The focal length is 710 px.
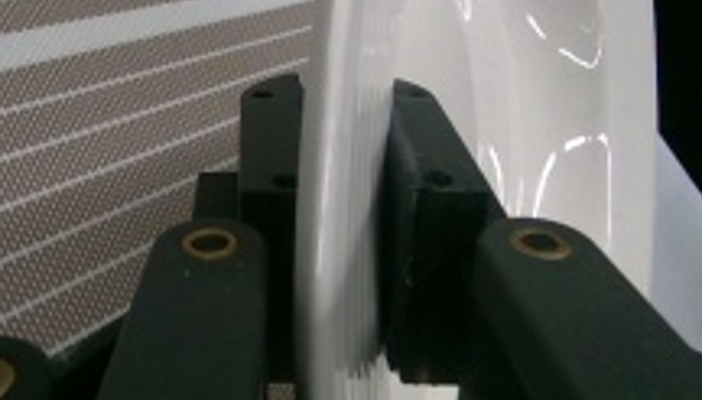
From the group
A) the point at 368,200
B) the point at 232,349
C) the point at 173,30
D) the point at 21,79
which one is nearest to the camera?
the point at 232,349

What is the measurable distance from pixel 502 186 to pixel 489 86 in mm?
27

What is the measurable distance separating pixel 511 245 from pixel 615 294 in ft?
0.037

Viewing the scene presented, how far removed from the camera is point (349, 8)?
0.245 feet

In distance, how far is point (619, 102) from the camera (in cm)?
20.3

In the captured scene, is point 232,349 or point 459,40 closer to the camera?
point 232,349

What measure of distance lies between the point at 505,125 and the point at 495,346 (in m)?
0.129

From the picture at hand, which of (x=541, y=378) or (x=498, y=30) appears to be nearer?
(x=541, y=378)

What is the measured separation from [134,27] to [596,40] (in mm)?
143

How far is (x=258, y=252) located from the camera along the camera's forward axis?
0.246ft

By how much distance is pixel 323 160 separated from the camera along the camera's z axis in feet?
0.248

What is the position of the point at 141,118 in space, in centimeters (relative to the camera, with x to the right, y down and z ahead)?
(-6.6, -2.5, 21.6)

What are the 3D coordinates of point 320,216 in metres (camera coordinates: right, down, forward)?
(-0.003, 0.002, 0.076)

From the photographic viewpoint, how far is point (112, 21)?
0.728 ft

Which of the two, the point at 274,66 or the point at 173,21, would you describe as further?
the point at 274,66

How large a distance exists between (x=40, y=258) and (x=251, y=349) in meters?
0.136

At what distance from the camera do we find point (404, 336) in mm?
87

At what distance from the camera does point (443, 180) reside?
8.4cm

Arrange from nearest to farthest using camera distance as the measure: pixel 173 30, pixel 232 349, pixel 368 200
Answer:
1. pixel 232 349
2. pixel 368 200
3. pixel 173 30

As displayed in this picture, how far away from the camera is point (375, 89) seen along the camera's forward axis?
8.5 centimetres

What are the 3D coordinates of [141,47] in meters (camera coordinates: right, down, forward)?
(-0.070, -0.051, 0.227)

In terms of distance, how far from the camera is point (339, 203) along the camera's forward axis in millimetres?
77
